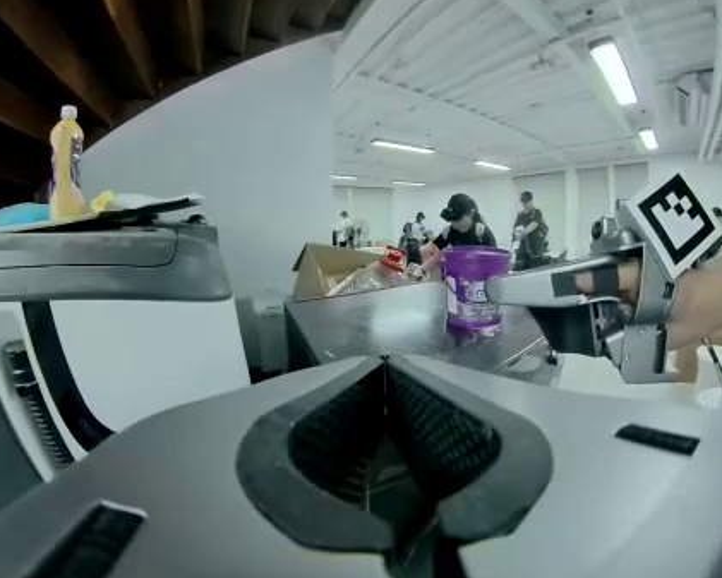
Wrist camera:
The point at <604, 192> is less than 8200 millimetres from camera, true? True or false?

True.

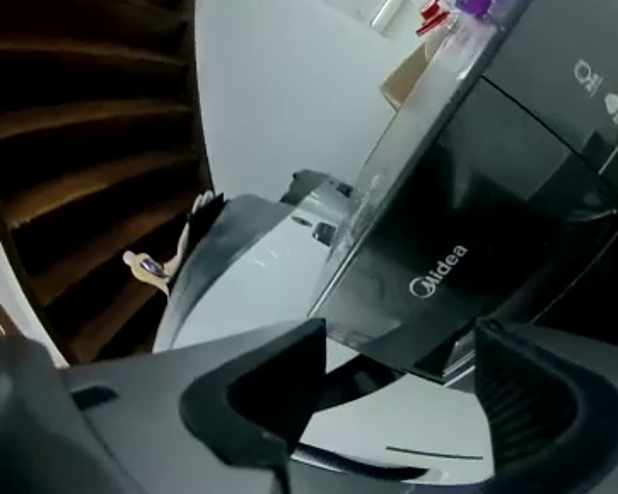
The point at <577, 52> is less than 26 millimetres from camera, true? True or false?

False.

